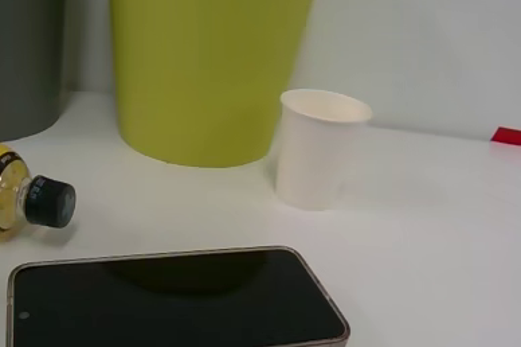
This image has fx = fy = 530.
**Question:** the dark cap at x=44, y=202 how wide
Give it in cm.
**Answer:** Around 3.3 cm, I'd say.

